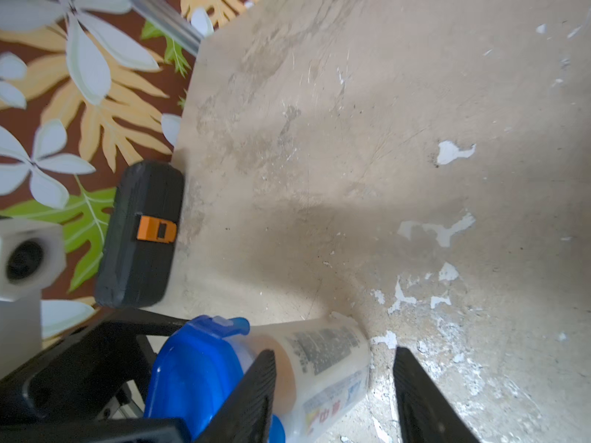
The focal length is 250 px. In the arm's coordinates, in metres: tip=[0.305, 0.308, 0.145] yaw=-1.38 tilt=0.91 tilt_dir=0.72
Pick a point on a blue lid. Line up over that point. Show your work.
Blue lid: pixel (197, 373)
Going straight down, the gripper lands at: (424, 329)
Offset right in the picture ≈ -0.072 m
Offset up in the picture ≈ -0.011 m
Picture right, in the arm's axes = (cos(yaw), sin(yaw)) = (cos(-1.38), sin(-1.38)) = (0.190, -0.982)
Picture up, in the arm's axes = (-sin(yaw), cos(yaw)) = (0.982, 0.190)
Move = offset right · picture right + offset up · picture up = -0.072 · (0.190, -0.982) + (-0.011) · (0.982, 0.190) = (-0.024, 0.069) m
Goal = tip + move = (0.305, 0.308) + (-0.024, 0.069) = (0.281, 0.377) m
Distance to move = √((-0.024)² + 0.069²) = 0.073 m
Lined up before moving (within 0.02 m)? 0.073 ≥ 0.02, so no
